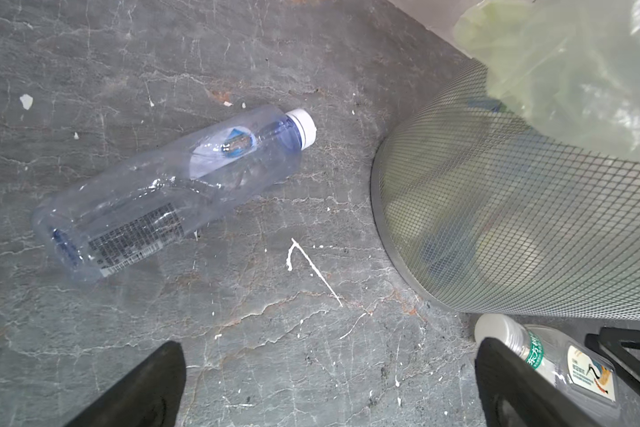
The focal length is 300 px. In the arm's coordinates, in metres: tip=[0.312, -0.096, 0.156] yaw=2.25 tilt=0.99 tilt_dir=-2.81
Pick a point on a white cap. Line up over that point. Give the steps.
White cap: pixel (301, 117)
Where the gripper would land: (231, 352)
Error right in the picture ≈ 0.024 m
Error up in the picture ≈ 0.164 m
Picture right, in the arm's axes = (cos(yaw), sin(yaw)) = (cos(2.25), sin(2.25)) = (-0.628, 0.778)
Picture up, in the arm's axes = (-sin(yaw), cos(yaw)) = (-0.778, -0.628)
Move = error right · picture right + error up · picture up = 0.024 · (-0.628, 0.778) + 0.164 · (-0.778, -0.628) = (-0.143, -0.084) m
Goal = tip + move = (0.312, -0.096) + (-0.143, -0.084) = (0.169, -0.180) m
Length of the move = √((-0.143)² + (-0.084)²) = 0.166 m
Lined up to begin with (within 0.02 m)? 0.166 ≥ 0.02, so no
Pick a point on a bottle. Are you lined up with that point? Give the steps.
Bottle: pixel (105, 223)
Where the gripper would land: (231, 352)
Error right in the picture ≈ -0.083 m
Error up in the picture ≈ 0.058 m
Picture right, in the arm's axes = (cos(yaw), sin(yaw)) = (cos(2.25), sin(2.25)) = (-0.628, 0.778)
Picture up, in the arm's axes = (-sin(yaw), cos(yaw)) = (-0.778, -0.628)
Move = error right · picture right + error up · picture up = -0.083 · (-0.628, 0.778) + 0.058 · (-0.778, -0.628) = (0.007, -0.101) m
Goal = tip + move = (0.312, -0.096) + (0.007, -0.101) = (0.319, -0.197) m
Length of the move = √(0.007² + (-0.101)²) = 0.101 m
Lined up (within 0.02 m)? 0.101 ≥ 0.02, so no
